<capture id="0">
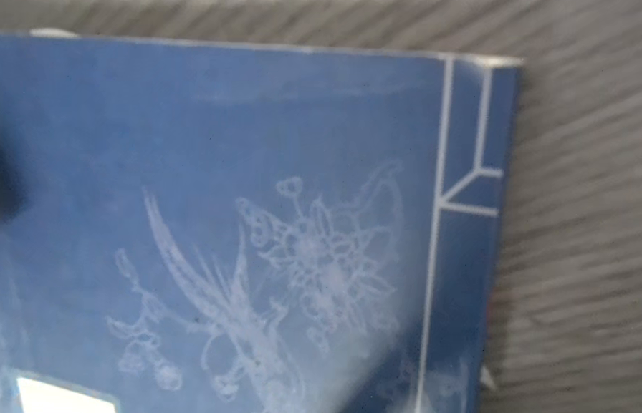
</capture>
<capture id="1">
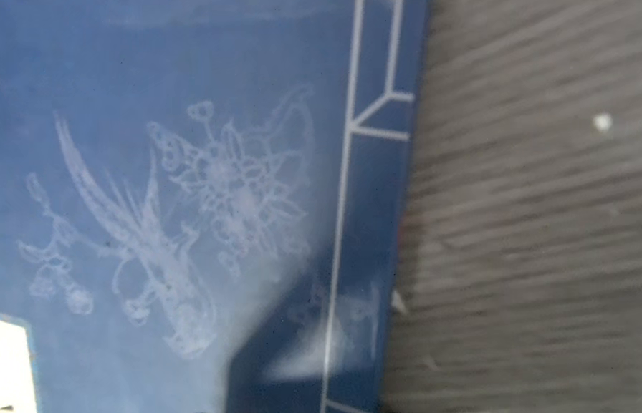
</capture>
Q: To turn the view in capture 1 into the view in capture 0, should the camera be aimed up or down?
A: up
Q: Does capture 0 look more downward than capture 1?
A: no
